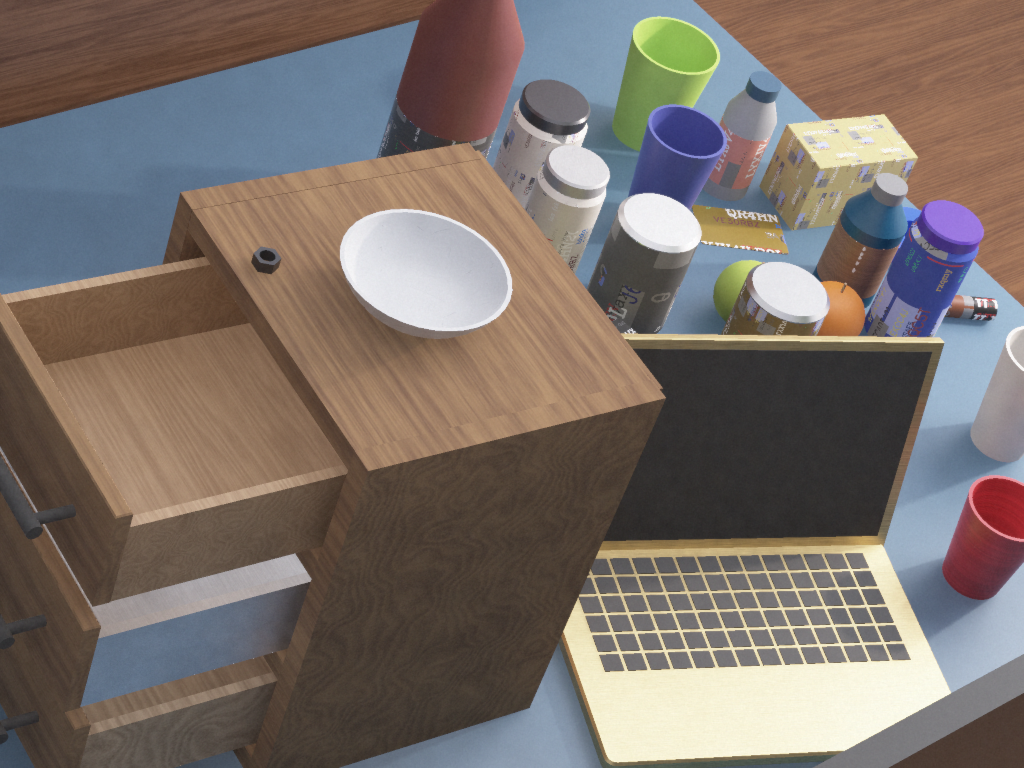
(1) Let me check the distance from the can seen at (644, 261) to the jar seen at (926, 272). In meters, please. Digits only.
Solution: 0.26
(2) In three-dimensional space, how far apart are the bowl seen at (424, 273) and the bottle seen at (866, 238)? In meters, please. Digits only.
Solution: 0.70
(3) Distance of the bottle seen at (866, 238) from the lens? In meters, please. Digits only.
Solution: 2.37
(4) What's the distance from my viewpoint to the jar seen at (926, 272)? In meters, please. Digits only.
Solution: 2.33
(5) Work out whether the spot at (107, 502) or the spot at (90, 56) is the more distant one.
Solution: spot at (90, 56)
